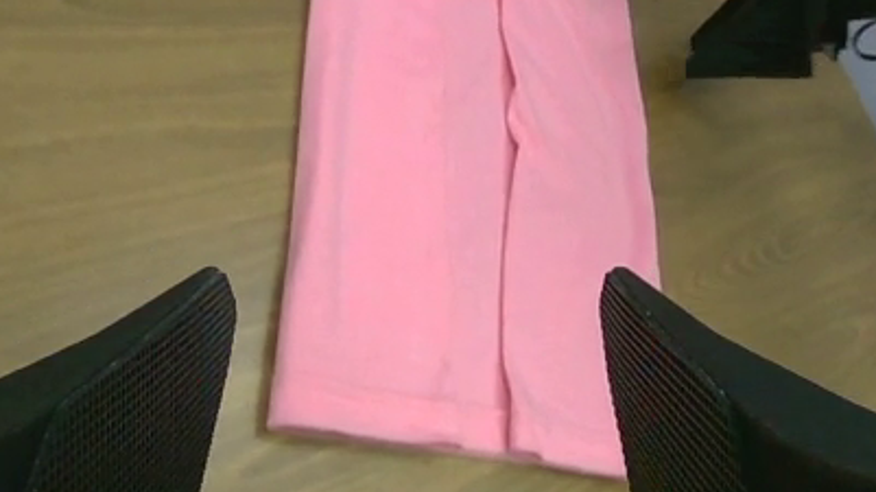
how far is the pink fabric located at (x=472, y=173) off the gripper centerline, left or right (inches)?
Close to 0.8 inches to the right.
how much further forward from the gripper tips to the pink fabric located at (x=472, y=173)
Report lengths in inches.
The pink fabric located at (x=472, y=173) is 8.4 inches ahead.
